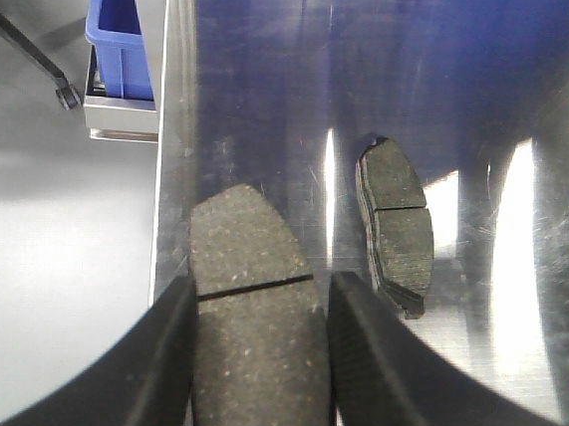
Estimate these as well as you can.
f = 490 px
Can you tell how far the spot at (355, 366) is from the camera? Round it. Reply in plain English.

The spot at (355, 366) appears at a camera distance of 10 cm.

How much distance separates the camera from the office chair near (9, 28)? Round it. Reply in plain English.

In camera coordinates, the office chair near (9, 28) has a depth of 112 cm.

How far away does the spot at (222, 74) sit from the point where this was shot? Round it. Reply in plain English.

The distance from the camera to the spot at (222, 74) is 33 cm.

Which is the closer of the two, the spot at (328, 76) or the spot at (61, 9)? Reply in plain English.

Looking at the spot at (328, 76) and the spot at (61, 9), the camera sits closer to the spot at (328, 76).

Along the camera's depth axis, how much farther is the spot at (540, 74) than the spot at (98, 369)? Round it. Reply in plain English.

The offset in depth of the spot at (540, 74) relative to the spot at (98, 369) is 29 cm.

